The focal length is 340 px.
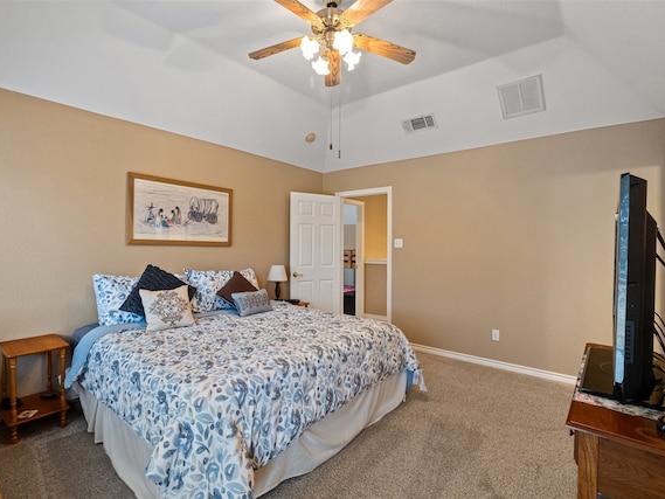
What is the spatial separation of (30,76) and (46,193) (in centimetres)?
86

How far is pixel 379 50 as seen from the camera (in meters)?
2.27

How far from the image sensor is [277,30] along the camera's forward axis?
271 centimetres

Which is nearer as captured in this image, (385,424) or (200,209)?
(385,424)

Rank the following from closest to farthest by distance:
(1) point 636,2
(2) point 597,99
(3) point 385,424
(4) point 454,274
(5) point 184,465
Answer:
1. (5) point 184,465
2. (1) point 636,2
3. (3) point 385,424
4. (2) point 597,99
5. (4) point 454,274

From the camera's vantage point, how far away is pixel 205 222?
3.73 metres

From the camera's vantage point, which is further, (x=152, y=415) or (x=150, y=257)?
(x=150, y=257)

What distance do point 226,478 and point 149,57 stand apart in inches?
123

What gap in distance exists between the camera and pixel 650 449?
92 centimetres

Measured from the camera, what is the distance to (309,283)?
4686 mm

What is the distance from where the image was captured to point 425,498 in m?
1.80

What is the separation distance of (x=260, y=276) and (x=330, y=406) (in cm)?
255

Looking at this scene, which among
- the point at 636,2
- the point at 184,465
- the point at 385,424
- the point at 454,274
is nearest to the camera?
the point at 184,465

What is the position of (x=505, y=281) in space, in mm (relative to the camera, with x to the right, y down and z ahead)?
(1907, 346, 3723)

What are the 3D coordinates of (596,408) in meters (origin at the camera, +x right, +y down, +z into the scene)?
(0.89, 0.54, 1.14)

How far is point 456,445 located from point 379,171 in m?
3.40

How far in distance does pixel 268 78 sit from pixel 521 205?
9.83ft

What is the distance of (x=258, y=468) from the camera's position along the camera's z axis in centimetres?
167

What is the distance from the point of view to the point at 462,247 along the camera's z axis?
13.1ft

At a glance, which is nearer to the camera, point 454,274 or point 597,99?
point 597,99

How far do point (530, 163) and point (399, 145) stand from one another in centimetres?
150

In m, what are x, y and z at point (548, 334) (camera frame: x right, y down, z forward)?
(2.21, 0.87, 3.46)

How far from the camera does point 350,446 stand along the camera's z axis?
225cm
